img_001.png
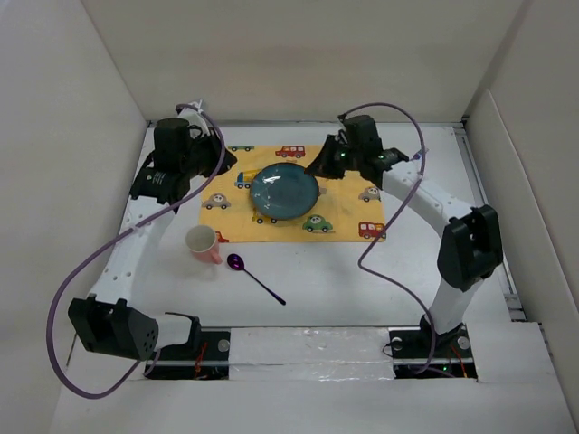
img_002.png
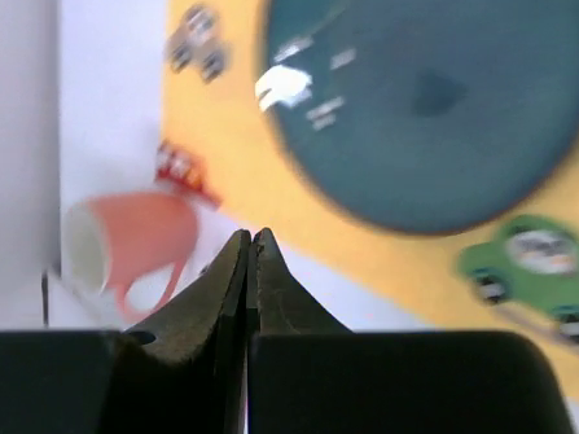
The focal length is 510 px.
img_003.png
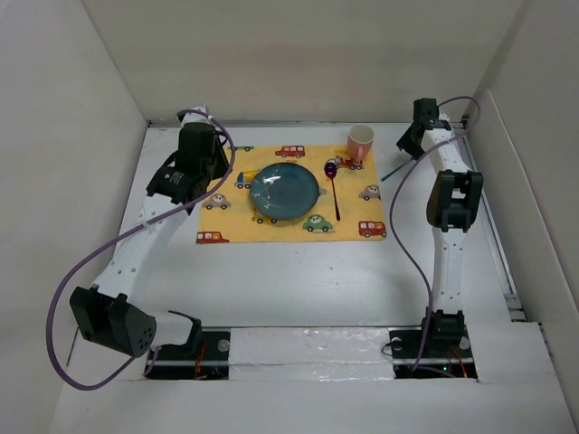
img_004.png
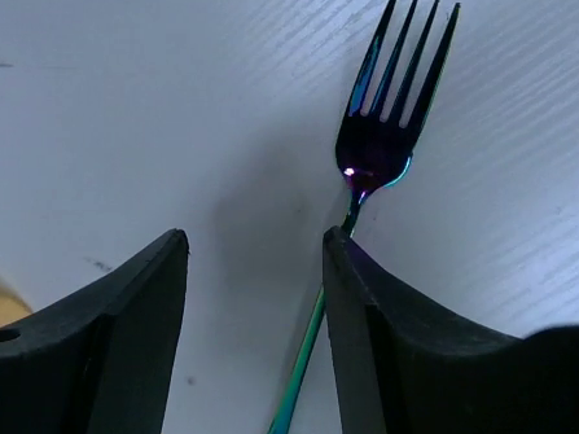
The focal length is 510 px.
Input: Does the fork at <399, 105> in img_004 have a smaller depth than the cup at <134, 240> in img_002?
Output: Yes.
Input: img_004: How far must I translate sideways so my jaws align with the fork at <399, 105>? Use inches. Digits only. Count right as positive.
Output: +1.7
